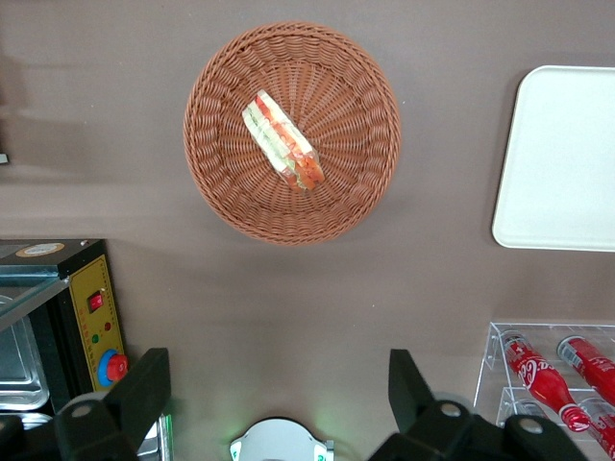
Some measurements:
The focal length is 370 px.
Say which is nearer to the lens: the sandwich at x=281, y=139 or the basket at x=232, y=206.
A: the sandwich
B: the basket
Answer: A
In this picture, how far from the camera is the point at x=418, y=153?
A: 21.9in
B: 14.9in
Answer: A
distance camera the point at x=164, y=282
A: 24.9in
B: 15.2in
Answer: A
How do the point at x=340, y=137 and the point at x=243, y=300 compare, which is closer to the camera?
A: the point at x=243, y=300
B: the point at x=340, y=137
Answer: B
